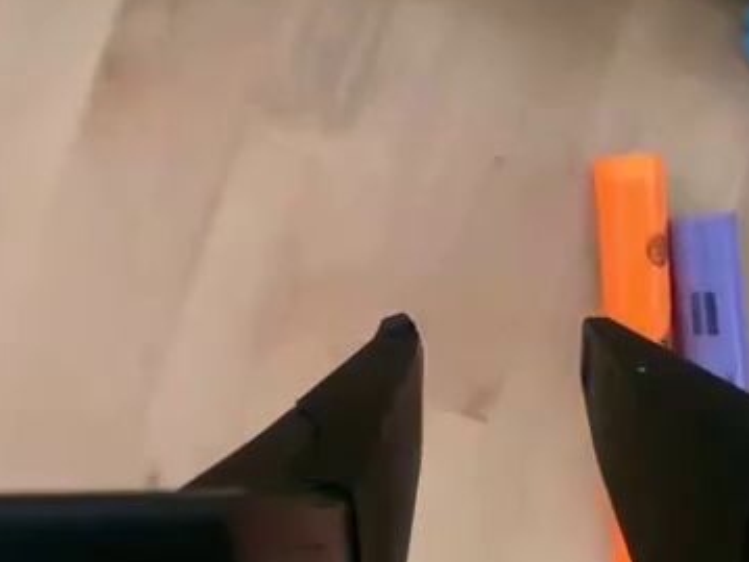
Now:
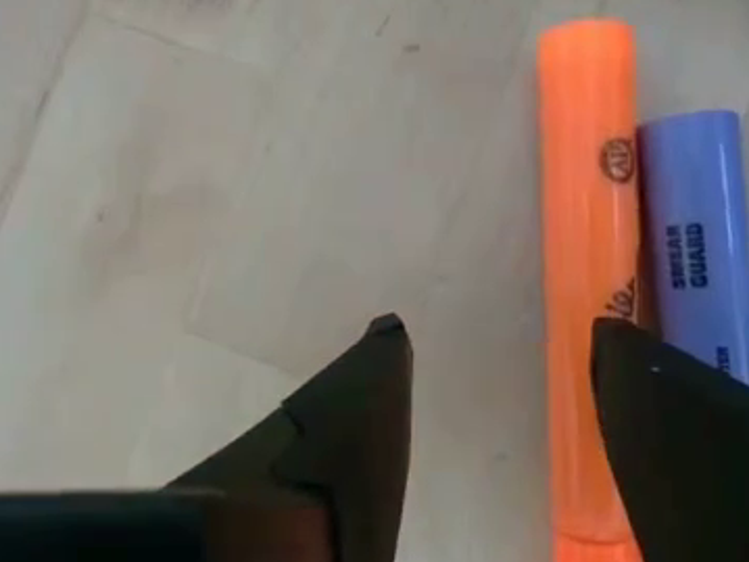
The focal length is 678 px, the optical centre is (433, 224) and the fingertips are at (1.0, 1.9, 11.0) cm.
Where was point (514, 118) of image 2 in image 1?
[576, 216]
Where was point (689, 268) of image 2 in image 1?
[705, 322]
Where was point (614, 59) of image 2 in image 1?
[650, 180]
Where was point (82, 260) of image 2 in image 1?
[251, 327]
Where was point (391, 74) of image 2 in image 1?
[485, 180]
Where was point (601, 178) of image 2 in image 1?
[645, 264]
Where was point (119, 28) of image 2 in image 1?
[272, 147]
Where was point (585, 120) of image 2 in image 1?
[631, 223]
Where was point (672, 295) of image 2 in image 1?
[694, 340]
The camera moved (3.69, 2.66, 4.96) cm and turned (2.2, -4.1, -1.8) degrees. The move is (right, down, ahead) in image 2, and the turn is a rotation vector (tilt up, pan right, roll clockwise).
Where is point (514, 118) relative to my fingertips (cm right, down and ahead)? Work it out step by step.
Same point in image 1: (576, 216)
Lens distortion: small
Corrected for the turn = (576, 216) rotated by (-2.2, 4.1, 1.8) degrees = (627, 247)
Disparity in y = 247 − 118 = 129 px
Pixels from centre = 247 − 224 = 23 px
Depth = (focal length × move down − pixels from centre × move ahead) / disparity = (678 × 2.66 − 23 × 4.96) / 129 = (1803.48 − 114.08) / 129 = 1689.4 / 129 = 13.1 cm
Right of the camera = (x − centre x) × depth / focal length = (514 − 433) × 13.1 / 678 = 1.6 cm
Down from the camera = (y − centre y) × depth / focal length = (118 − 224) × 13.1 / 678 = -2.0 cm
From the fingertips = (right, down, depth) − fingertips = (1.6, -2.0, 13.1) − (1.0, 1.9, 11.0) = (0.6, -3.9, 2.1) cm
Would closing now pinch that exact spot? no
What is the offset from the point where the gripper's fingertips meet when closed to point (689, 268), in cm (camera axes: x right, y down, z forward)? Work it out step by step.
Same point in image 1: (705, 322)
Lens distortion: small
Corrected for the turn = (705, 322) rotated by (-2.2, 4.1, 1.8) degrees = (761, 362)
Disparity in y = 362 − 268 = 94 px
Pixels from centre = 362 − 224 = 138 px
Depth = (focal length × move down − pixels from centre × move ahead) / disparity = (678 × 2.66 − 138 × 4.96) / 94 = (1803.48 − 684.48) / 94 = 1119 / 94 = 11.9 cm
Right of the camera = (x − centre x) × depth / focal length = (689 − 433) × 11.9 / 678 = 4.5 cm
Down from the camera = (y − centre y) × depth / focal length = (268 − 224) × 11.9 / 678 = 0.8 cm
From the fingertips = (right, down, depth) − fingertips = (4.5, 0.8, 11.9) − (1.0, 1.9, 11.0) = (3.5, -1.1, 0.9) cm
Would closing now pinch that exact spot? maybe
